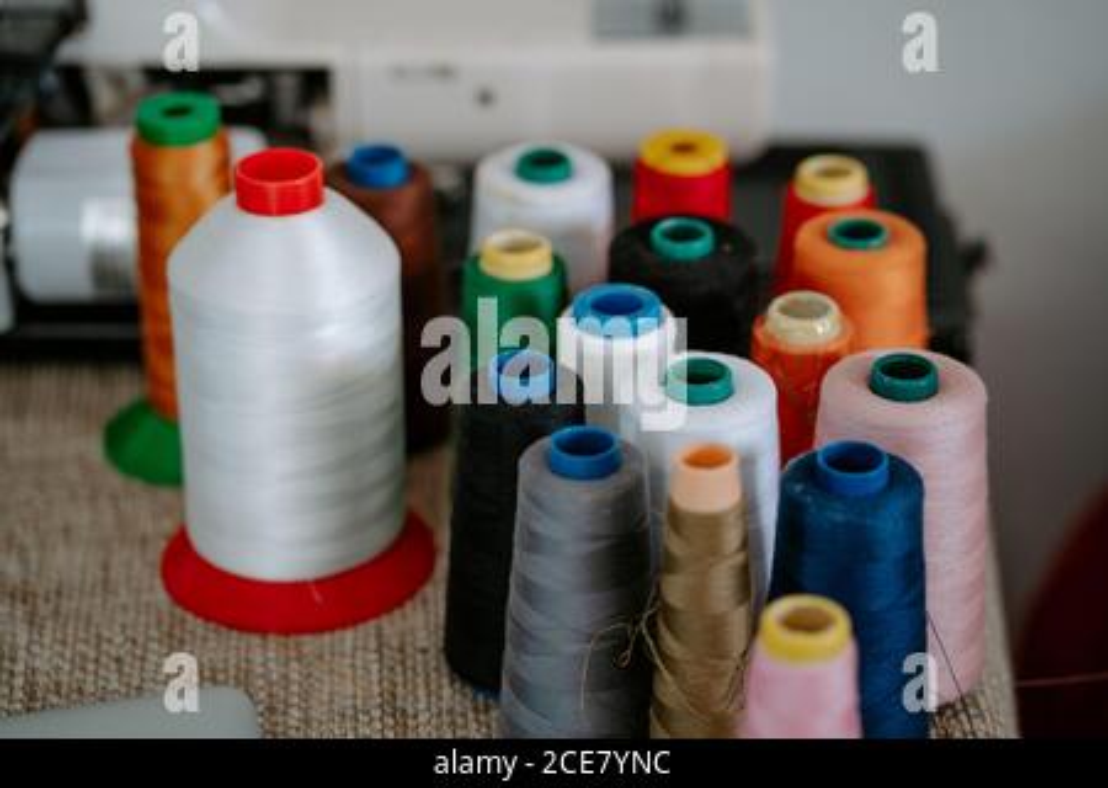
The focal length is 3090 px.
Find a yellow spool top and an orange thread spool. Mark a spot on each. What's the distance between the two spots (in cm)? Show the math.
Yellow spool top: pixel (683, 151), depth ≈ 143.5 cm
Orange thread spool: pixel (171, 213), depth ≈ 141.6 cm
Difference across the image ≈ 23.7 cm
Depth difference = 143.5 - 141.6 = 1.9 cm
Total distance = √(difference across the image² + depth difference²) = √(23.7² + 1.9²) = 23.8 cm
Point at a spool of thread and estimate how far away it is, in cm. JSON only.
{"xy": [291, 410], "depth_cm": 132.4}
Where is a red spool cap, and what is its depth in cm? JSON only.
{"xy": [301, 597], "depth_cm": 136.7}
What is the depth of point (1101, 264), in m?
1.849
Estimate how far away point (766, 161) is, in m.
1.690
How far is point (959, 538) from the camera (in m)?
1.279
